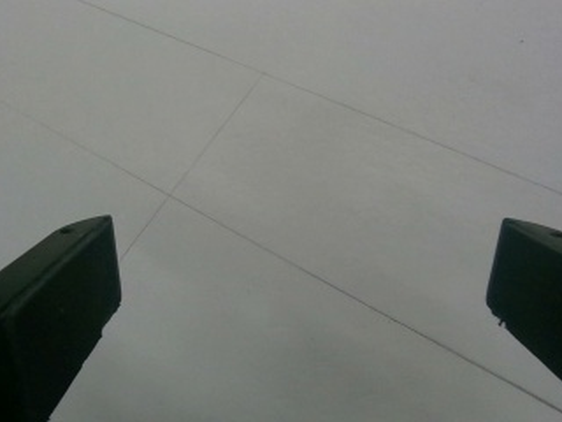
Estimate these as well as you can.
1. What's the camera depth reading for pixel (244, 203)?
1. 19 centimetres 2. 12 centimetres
1
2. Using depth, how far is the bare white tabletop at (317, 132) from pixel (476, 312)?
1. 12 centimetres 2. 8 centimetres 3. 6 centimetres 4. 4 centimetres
1
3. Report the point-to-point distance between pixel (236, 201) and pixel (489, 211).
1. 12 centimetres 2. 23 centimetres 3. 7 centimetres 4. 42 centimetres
1
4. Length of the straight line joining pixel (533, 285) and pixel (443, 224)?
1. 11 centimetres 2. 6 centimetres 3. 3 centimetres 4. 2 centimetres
1
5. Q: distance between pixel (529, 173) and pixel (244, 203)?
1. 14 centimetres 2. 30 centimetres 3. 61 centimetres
1
